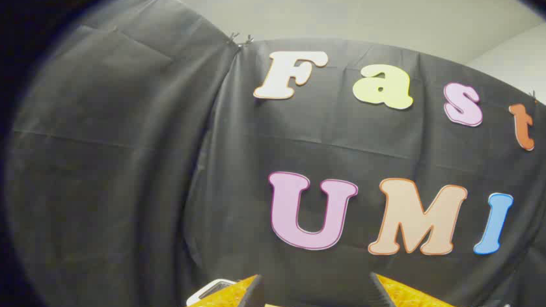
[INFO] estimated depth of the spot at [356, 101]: 70.9 cm
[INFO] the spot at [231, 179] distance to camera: 78.2 cm
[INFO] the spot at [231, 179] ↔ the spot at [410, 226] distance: 66.5 cm
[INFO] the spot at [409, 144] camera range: 61.6 cm
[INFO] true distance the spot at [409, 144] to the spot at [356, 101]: 25.7 cm
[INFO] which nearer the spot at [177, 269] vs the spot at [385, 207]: the spot at [385, 207]
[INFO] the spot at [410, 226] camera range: 55.3 cm
